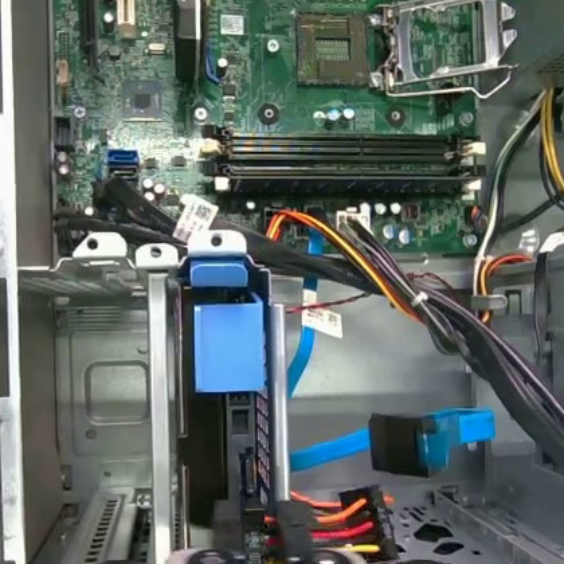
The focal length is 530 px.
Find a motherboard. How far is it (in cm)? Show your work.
Position in the image: (246, 101)
Endpoints: (54, 122), (476, 122)
Apparent size = 476 - 54 = 422 px
True size ≈ 24.4 cm
Distance = focal length · true size / apparent size = 530 · 24.4 / 422 = 30.6 cm
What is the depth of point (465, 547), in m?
0.262
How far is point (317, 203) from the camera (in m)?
0.301
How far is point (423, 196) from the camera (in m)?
0.314
